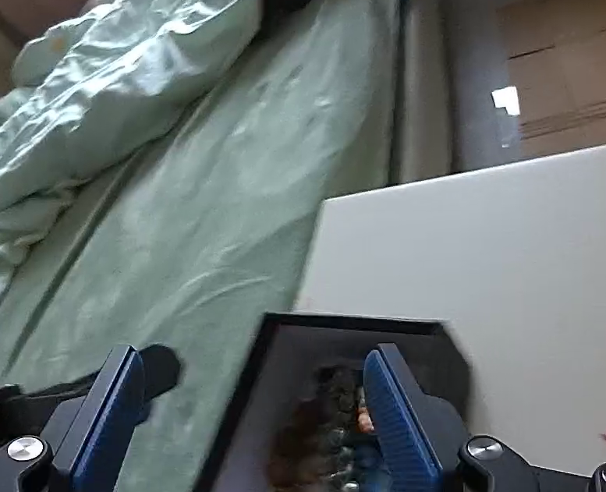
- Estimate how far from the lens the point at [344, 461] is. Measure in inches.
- 8.3 in
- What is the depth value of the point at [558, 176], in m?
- 0.262 m
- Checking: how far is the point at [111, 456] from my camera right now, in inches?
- 3.4 in
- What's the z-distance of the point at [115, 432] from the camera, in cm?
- 9.0 cm
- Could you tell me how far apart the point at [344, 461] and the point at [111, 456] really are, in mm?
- 150 mm
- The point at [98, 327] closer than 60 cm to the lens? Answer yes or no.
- yes
